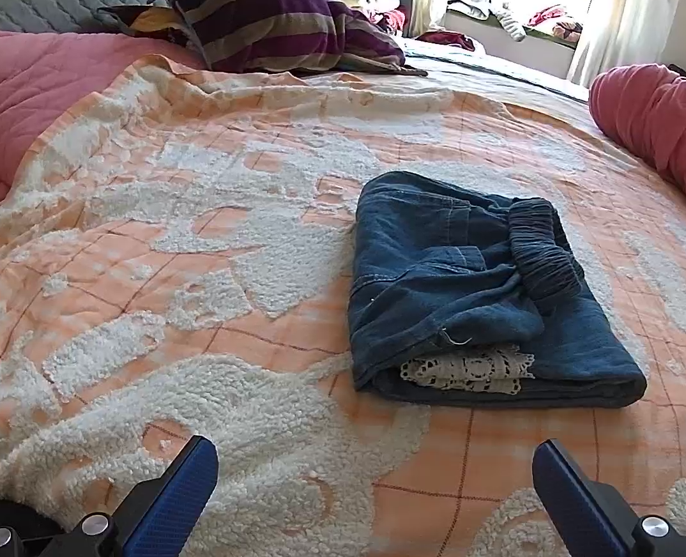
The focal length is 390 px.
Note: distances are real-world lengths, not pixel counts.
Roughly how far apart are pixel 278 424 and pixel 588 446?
0.580 feet

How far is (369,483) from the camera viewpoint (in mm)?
167

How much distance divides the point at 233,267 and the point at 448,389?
0.179 m

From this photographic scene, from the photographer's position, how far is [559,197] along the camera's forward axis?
455 millimetres

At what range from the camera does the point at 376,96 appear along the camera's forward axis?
1.970 feet

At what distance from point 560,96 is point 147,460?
1446 millimetres

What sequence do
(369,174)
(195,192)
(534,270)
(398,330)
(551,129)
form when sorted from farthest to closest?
(551,129) → (369,174) → (195,192) → (534,270) → (398,330)

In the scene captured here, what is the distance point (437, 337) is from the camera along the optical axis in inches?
7.07

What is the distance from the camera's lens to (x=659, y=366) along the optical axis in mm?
232

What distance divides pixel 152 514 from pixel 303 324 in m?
0.179

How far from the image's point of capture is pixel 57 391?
17.5 cm

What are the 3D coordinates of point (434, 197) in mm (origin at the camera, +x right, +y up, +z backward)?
(68, 64, -291)

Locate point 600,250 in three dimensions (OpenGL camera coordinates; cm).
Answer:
(28.2, 4.0, -36.9)

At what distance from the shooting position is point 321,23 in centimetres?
70.7

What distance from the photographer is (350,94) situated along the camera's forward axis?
0.593 meters

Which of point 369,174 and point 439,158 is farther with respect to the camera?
point 439,158

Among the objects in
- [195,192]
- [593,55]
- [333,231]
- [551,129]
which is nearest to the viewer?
[333,231]

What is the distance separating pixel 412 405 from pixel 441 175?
31.9 centimetres

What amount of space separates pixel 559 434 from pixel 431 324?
0.342 ft

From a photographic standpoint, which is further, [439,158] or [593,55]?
[593,55]

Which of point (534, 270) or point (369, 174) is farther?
point (369, 174)

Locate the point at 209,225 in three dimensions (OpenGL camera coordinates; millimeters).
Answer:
(-119, 49, -335)

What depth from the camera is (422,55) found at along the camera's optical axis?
1.180 metres
